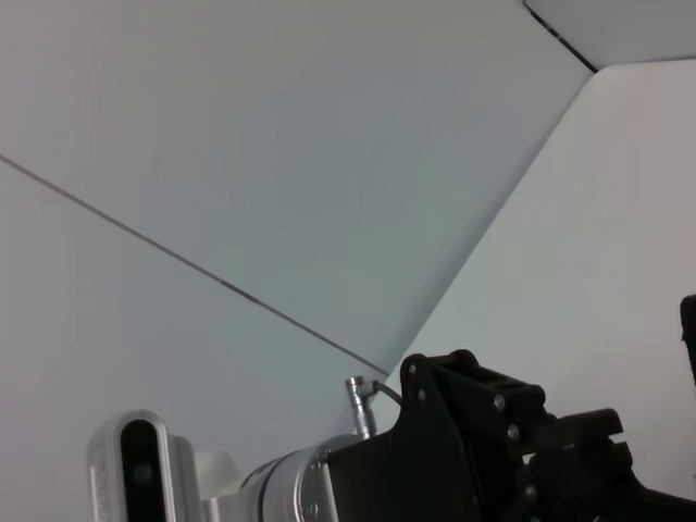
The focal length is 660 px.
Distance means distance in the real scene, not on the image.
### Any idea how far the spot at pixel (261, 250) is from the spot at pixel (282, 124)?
12.6 centimeters

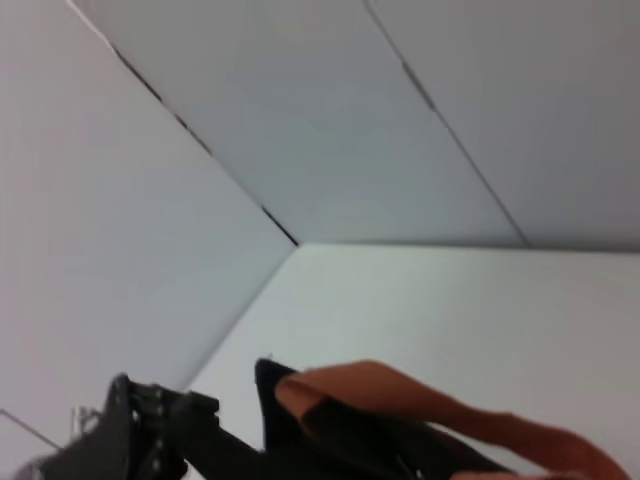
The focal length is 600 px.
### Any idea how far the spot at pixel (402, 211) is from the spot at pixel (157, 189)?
33.3 centimeters

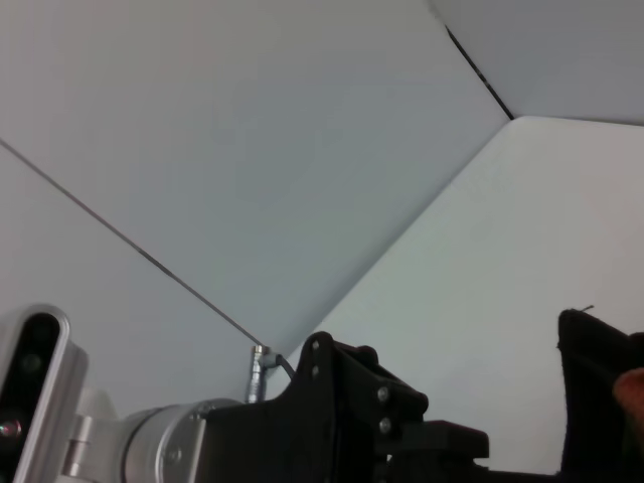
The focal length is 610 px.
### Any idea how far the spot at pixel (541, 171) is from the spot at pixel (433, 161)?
14.5 centimeters

